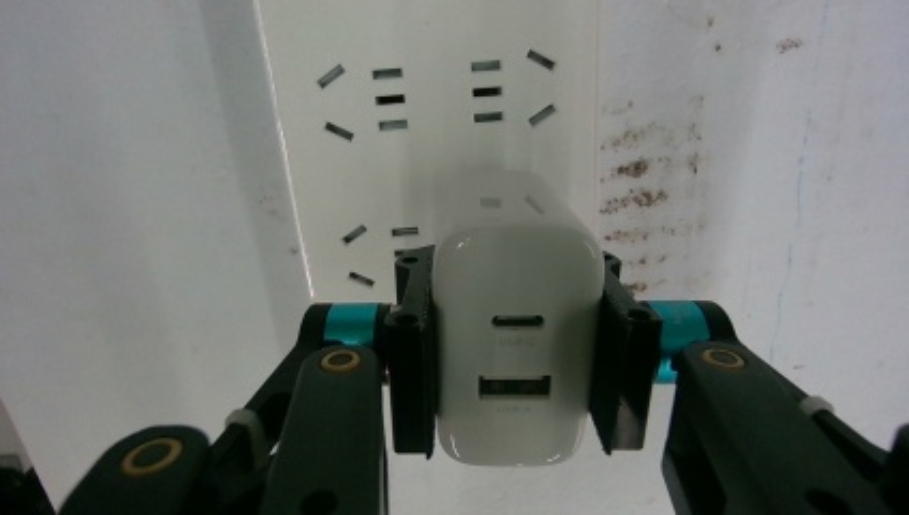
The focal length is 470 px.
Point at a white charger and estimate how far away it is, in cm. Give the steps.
Location: (519, 262)
Edges: (438, 318), (597, 318)
Span in pixels = 597 − 438 = 159 px
Physical span ≈ 2.9 cm
Depth = focal length × physical span ÷ span in pixels = 470 × 2.9 ÷ 159 = 8.6 cm
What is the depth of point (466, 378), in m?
0.087
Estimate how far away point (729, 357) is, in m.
0.071
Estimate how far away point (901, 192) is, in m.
0.165
